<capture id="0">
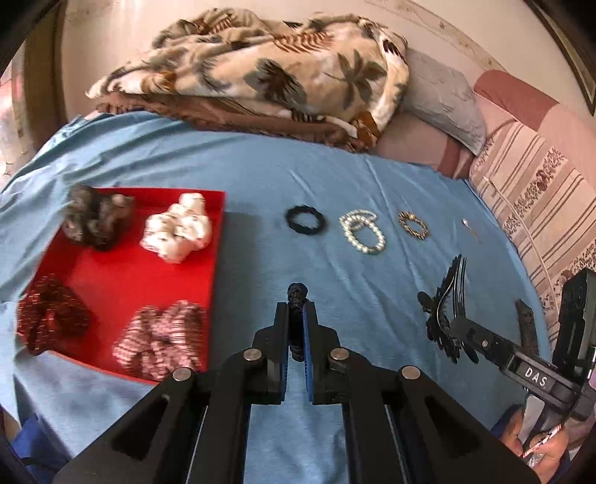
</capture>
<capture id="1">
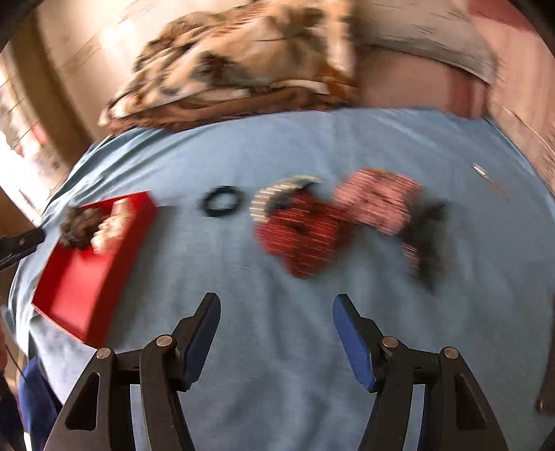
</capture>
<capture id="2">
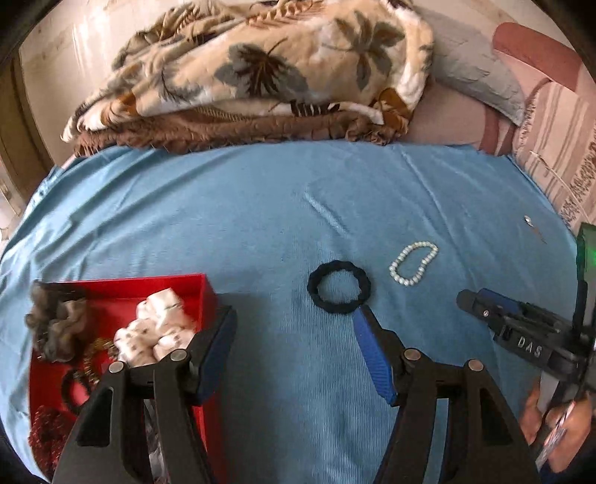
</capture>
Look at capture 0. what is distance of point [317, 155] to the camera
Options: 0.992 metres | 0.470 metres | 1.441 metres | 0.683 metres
0.470 metres
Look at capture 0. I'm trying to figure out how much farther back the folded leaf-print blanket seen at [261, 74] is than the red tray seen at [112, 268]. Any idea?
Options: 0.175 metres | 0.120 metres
0.175 metres
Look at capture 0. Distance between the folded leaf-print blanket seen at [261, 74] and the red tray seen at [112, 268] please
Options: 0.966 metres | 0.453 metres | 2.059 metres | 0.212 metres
0.453 metres
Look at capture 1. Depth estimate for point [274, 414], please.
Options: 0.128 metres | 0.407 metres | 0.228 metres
0.128 metres
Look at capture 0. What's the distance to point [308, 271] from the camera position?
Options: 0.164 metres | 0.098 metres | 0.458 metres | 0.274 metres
0.274 metres
